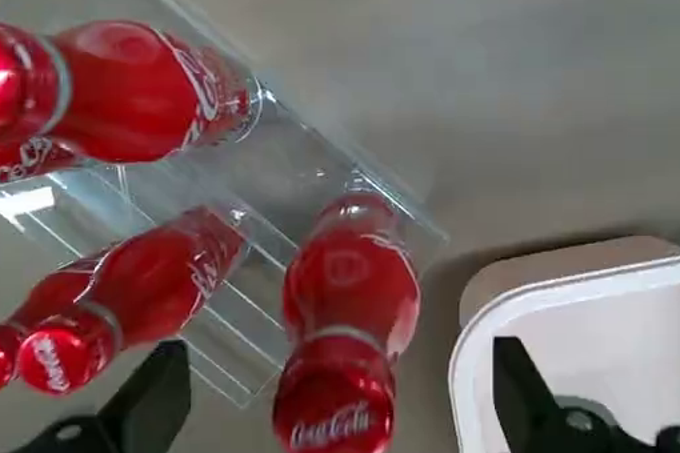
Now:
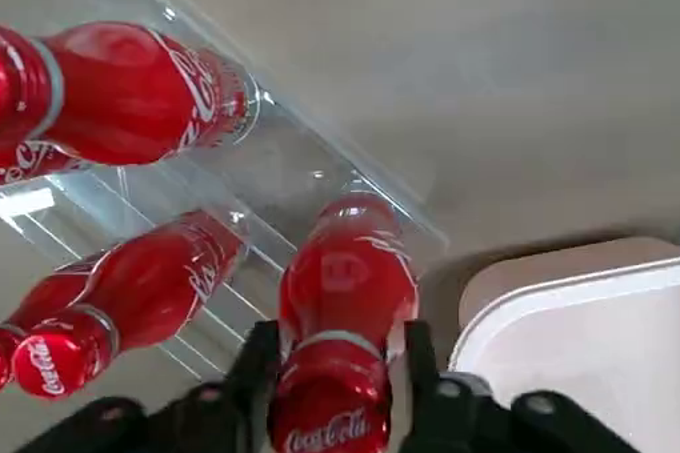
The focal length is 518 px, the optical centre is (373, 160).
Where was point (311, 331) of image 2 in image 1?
[314, 327]
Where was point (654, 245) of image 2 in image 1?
[654, 244]
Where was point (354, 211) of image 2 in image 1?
[355, 209]
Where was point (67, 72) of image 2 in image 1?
[74, 70]
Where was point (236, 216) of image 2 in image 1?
[238, 214]
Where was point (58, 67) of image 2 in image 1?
[65, 65]
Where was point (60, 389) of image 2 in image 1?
[65, 385]
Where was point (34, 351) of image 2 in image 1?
[38, 347]
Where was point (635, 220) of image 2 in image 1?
[635, 219]
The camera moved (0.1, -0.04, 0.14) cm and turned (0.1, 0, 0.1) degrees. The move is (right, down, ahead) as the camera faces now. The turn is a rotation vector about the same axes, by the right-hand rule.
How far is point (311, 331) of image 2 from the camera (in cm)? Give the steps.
Match in image 1: (314, 327)
Lens distortion: small
With the camera's turn undone = (314, 327) rotated by (-0.1, 0, -0.1) degrees = (314, 328)
Disparity in x = 314 - 311 = 3 px, too small to triangulate
Depth ~ 14.2 cm
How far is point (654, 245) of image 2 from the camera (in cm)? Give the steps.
Match in image 1: (654, 244)
Lens distortion: small
With the camera's turn undone = (654, 244) rotated by (-0.1, 0, -0.1) degrees = (654, 244)
Disparity in y = 244 - 245 = -1 px, too small to triangulate
Depth ~ 41.3 cm
